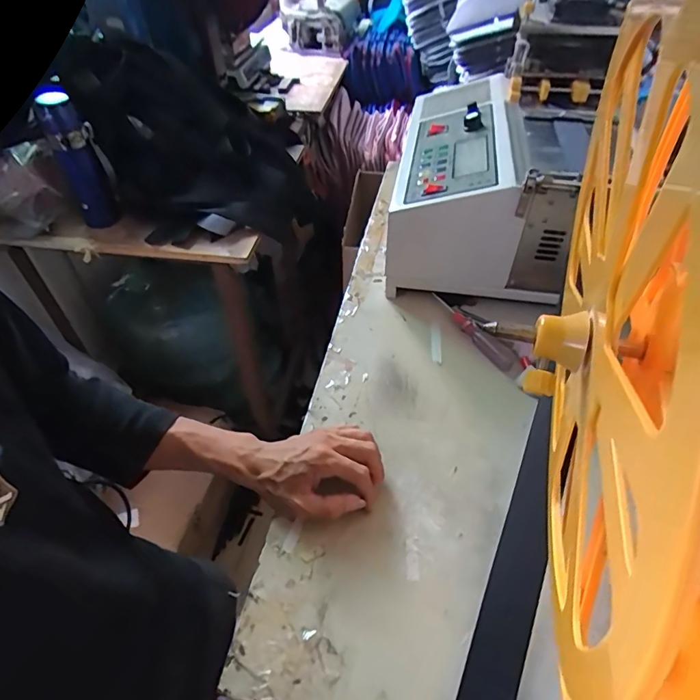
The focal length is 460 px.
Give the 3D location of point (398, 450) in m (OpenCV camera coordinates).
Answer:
(0.050, 0.104, 0.476)

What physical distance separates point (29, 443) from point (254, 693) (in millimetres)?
240

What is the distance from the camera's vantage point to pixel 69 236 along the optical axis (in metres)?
0.89

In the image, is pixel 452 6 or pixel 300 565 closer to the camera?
pixel 300 565

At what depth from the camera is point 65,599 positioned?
0.923 ft

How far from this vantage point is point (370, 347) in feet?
1.90

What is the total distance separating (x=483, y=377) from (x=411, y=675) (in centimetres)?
31.4

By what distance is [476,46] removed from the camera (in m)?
1.32

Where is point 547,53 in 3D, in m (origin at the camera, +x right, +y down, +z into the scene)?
(0.303, -0.453, 0.701)

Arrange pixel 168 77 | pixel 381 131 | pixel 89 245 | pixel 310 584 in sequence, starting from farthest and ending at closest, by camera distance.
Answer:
pixel 381 131
pixel 168 77
pixel 89 245
pixel 310 584

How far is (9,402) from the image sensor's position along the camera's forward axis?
0.30 m

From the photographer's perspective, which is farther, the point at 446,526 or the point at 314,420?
the point at 314,420

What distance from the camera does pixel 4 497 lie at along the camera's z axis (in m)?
0.26

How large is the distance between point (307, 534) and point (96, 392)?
237mm

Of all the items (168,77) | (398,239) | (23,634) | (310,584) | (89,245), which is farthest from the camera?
(168,77)

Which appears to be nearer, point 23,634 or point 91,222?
point 23,634

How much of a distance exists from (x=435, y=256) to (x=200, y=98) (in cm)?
75.4

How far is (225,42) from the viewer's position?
4.193 feet

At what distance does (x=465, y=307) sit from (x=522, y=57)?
1.326 feet

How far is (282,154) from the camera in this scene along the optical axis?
43.08 inches

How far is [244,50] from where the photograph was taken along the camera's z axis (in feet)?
5.02

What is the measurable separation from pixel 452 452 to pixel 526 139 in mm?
410

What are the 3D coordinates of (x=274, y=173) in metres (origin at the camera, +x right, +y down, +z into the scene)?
(-0.167, -0.390, 1.016)
